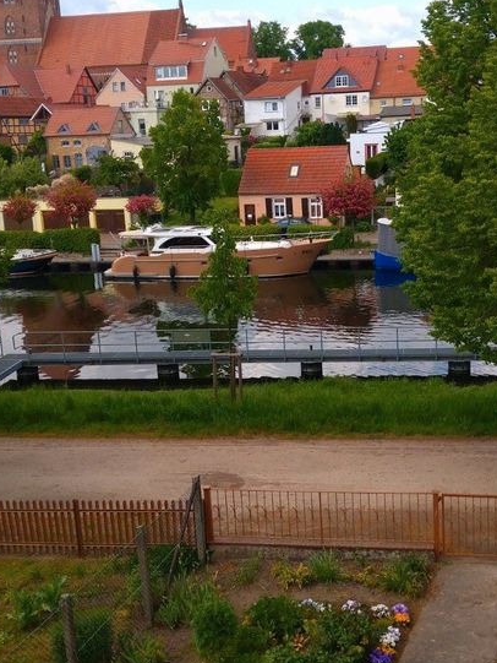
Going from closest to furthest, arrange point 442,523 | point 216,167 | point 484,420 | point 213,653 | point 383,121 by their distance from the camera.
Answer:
point 213,653 → point 442,523 → point 484,420 → point 216,167 → point 383,121

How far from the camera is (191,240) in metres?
55.4

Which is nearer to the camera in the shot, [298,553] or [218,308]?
[298,553]

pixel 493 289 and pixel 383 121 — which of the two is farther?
pixel 383 121

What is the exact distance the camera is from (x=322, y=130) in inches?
3126

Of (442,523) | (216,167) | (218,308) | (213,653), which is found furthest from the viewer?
(216,167)

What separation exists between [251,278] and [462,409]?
271 inches

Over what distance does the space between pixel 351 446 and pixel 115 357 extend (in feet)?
35.1

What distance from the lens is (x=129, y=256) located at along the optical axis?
56.1 meters

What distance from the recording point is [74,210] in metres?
65.0

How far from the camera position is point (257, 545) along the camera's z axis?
51.5 ft

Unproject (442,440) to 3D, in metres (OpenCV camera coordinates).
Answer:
(4.10, 2.30, 20.23)

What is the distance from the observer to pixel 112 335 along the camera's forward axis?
3975 centimetres

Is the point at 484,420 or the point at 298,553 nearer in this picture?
the point at 298,553

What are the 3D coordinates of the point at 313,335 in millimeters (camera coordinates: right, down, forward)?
(2595, 144, 38163)

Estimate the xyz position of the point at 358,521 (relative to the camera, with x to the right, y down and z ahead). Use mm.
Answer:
(1856, 3210, 16294)

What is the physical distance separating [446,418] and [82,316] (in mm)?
29062

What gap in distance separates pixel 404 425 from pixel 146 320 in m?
25.5

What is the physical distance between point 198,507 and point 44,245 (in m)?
49.6

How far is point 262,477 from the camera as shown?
1893cm

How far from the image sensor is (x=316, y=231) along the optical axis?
57605 mm

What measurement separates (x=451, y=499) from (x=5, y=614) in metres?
7.65

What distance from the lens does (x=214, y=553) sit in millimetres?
15883
